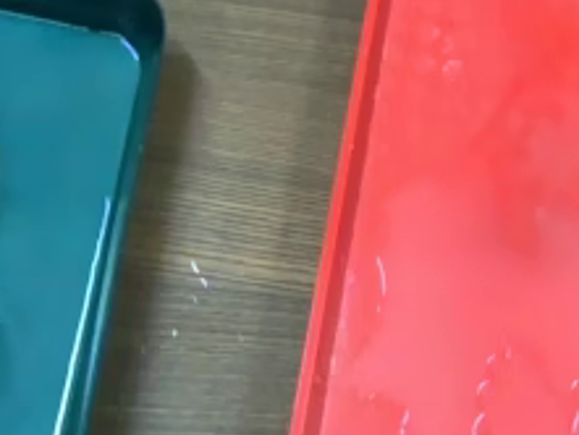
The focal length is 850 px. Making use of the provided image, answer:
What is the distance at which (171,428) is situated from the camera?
351 mm

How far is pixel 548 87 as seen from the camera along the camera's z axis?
427 millimetres

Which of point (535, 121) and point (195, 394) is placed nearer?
point (195, 394)

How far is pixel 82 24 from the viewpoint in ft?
1.269

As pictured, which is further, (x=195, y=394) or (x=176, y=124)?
(x=176, y=124)

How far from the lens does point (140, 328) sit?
0.360 m

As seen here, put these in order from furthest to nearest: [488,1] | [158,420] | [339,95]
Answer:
[488,1] → [339,95] → [158,420]

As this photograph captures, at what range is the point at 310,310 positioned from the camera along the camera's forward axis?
0.358 metres

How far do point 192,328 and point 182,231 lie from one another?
0.042 metres

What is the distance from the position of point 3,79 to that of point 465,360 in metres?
0.235

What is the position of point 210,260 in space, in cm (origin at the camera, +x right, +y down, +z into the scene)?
(-3.3, 1.8, 37.3)

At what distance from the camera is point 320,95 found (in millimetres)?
406

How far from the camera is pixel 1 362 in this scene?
344mm

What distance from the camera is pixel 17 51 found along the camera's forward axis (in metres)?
0.380

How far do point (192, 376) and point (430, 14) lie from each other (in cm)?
21.3

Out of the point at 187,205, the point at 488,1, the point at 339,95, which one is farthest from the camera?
the point at 488,1

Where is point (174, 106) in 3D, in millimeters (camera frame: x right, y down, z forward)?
(-52, -51, 391)

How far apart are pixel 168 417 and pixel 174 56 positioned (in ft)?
0.529

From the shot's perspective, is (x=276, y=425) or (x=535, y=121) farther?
(x=535, y=121)

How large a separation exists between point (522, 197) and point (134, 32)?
197 millimetres

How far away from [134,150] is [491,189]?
0.169m

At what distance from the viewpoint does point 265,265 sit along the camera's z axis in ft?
1.236

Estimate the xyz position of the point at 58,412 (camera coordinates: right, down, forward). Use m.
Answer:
(-0.087, 0.074, 0.342)
